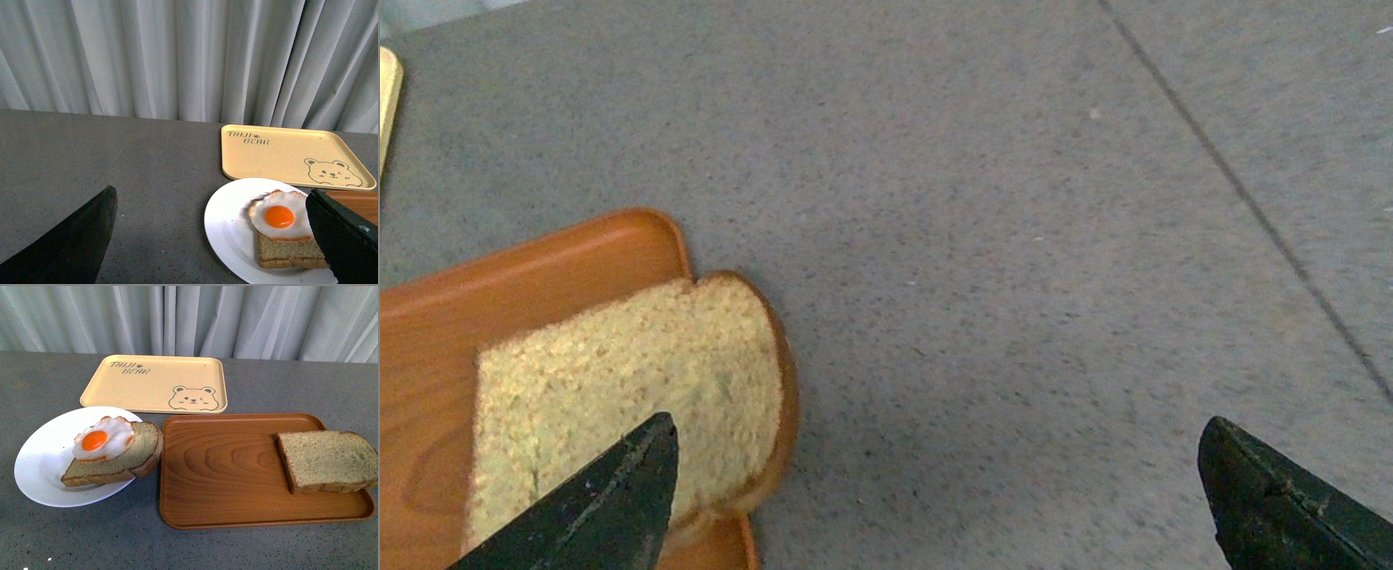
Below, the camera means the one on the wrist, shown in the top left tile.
the plate seen at (227, 221)-to-point at (72, 56) depth gap: 26.3 centimetres.
the point at (69, 222)/the point at (8, 232) farther from lens: The point at (8, 232).
far object the point at (75, 13) vs the point at (115, 203): The point at (75, 13).
the point at (37, 194) distance from viewpoint: 44.5 centimetres.
spatial distance the plate seen at (227, 221) to the point at (115, 203): 31.2 centimetres.
range to the point at (132, 236): 36.6 centimetres.
